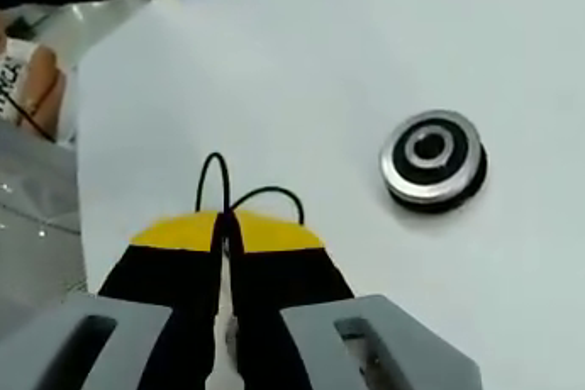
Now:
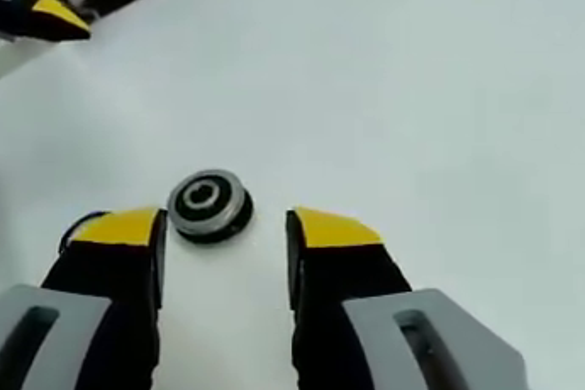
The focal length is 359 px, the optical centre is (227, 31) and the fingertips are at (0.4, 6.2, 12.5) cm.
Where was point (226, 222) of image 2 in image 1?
[463, 184]
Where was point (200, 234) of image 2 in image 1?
[430, 201]
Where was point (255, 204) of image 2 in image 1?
[488, 161]
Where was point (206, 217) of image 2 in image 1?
[437, 179]
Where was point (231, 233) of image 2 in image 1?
[463, 198]
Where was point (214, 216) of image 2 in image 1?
[449, 177]
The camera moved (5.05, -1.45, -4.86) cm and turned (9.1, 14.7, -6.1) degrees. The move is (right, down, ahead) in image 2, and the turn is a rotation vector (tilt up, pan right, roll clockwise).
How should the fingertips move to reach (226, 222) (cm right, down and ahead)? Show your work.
In image 1: (463, 184)
Lens distortion: too large to triangulate
Depth by eye ≈ 15.3 cm
Right of the camera ≈ -0.1 cm
Down from the camera ≈ 9.1 cm
From the fingertips = (right, down, depth) − fingertips = (-0.1, 9.1, 15.3) − (0.4, 6.2, 12.5) = (-0.5, 2.9, 2.8) cm
Is that point where the fingertips would close? no
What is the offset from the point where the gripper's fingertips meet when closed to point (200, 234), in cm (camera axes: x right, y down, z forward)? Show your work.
In image 1: (430, 201)
Lens distortion: too large to triangulate
Depth by eye ≈ 15.2 cm
Right of the camera ≈ -1.3 cm
Down from the camera ≈ 9.8 cm
From the fingertips = (right, down, depth) − fingertips = (-1.3, 9.8, 15.2) − (0.4, 6.2, 12.5) = (-1.7, 3.6, 2.7) cm
Is that point where the fingertips would close? no
